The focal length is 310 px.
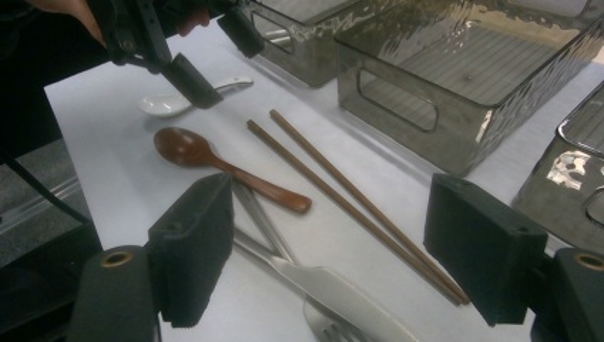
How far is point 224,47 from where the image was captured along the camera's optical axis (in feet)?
1.48

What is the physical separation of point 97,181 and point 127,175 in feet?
0.10

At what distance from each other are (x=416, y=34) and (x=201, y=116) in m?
0.27

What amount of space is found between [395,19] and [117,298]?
1.151 feet

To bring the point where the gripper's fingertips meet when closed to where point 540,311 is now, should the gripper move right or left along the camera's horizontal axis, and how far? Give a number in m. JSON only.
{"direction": "right", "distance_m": 0.042}

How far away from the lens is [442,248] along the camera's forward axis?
0.09 metres

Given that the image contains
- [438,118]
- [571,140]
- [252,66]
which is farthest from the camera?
[252,66]

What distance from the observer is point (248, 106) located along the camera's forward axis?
35.6 cm

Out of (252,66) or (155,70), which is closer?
(155,70)

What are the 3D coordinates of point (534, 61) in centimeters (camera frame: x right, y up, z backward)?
(26.2, 12.3, -34.5)

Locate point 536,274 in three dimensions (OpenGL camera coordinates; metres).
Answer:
(0.050, -0.022, -0.065)

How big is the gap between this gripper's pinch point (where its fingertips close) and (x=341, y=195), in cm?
15.3

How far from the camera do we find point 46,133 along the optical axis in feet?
4.10

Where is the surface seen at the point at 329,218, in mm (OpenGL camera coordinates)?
(23, -38, -249)

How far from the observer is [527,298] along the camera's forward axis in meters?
0.07

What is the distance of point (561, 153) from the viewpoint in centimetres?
18.1

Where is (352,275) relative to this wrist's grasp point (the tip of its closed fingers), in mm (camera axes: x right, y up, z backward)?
(27, -67, -105)

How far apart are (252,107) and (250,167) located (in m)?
0.09

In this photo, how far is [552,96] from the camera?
11.86 inches

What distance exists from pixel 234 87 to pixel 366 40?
16.9 cm

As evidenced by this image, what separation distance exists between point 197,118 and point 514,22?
0.40 metres

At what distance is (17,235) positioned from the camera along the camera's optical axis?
1095 mm

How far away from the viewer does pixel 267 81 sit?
0.38 metres

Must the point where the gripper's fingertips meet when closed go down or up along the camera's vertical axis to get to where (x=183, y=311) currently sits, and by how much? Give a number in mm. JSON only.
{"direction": "down", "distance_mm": 26}

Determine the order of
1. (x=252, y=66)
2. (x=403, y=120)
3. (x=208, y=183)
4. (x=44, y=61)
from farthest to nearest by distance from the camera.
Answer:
(x=44, y=61)
(x=252, y=66)
(x=403, y=120)
(x=208, y=183)

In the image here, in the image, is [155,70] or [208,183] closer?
[208,183]

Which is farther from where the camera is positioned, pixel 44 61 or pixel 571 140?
pixel 44 61
